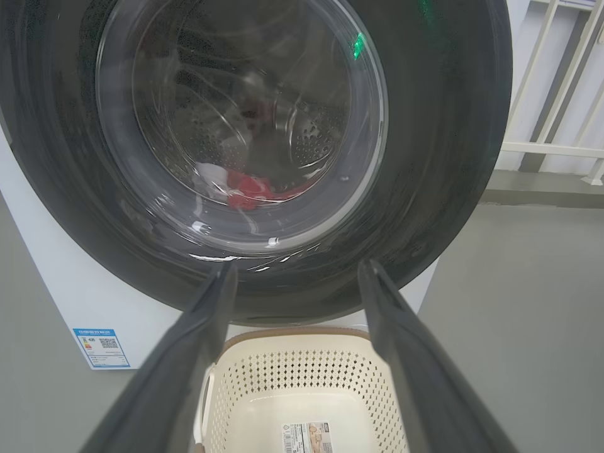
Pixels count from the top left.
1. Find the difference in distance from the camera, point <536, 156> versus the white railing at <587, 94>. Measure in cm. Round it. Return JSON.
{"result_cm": 20}
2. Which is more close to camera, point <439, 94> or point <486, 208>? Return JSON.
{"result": "point <439, 94>"}
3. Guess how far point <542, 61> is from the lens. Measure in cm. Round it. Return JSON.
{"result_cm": 118}
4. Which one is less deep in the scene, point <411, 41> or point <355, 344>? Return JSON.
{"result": "point <411, 41>"}
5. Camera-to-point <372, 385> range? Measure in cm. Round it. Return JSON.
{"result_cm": 52}
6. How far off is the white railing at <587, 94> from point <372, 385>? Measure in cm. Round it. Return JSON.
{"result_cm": 155}
